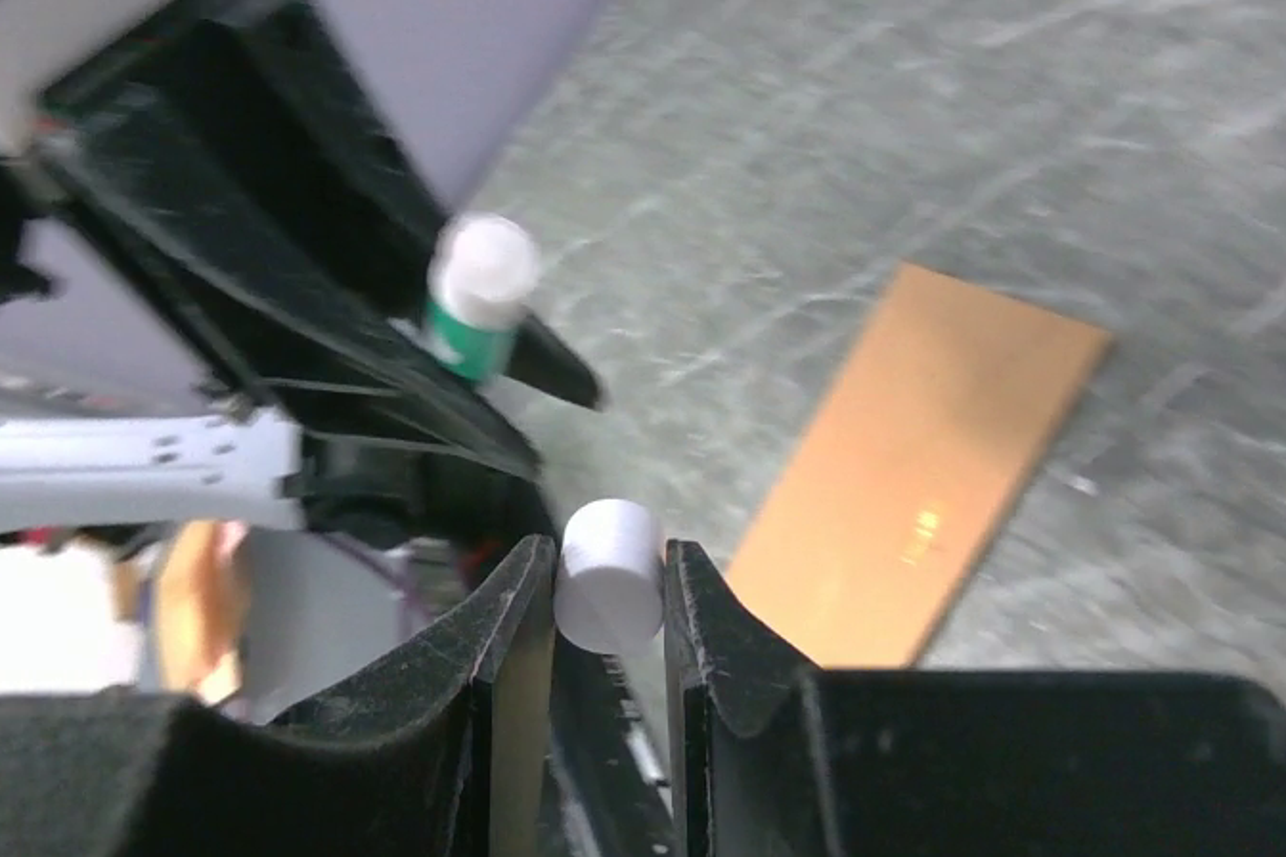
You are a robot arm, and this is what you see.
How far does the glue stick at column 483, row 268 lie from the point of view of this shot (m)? ~0.16 meters
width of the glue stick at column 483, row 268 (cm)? ~2 centimeters
